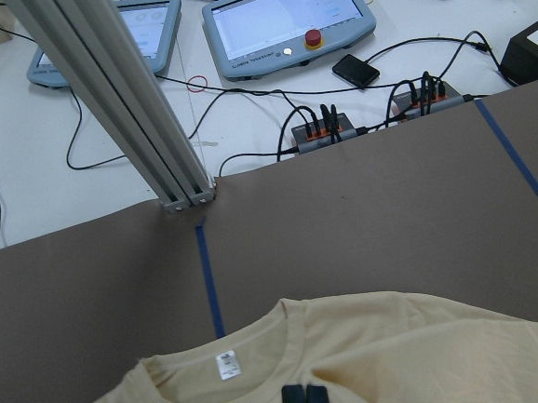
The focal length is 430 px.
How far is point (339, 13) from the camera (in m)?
0.81
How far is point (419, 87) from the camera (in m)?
0.72
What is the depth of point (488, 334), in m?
0.42
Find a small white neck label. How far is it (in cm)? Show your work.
Pixel: (227, 365)
Endpoints: (223, 354), (232, 377)
Apparent span = √((232 - 223)² + (377 - 354)²) = 25 px
Physical span ≈ 2.5 cm
Depth = focal length · physical span / apparent span = 430 · 2.5 / 25 = 43.0 cm
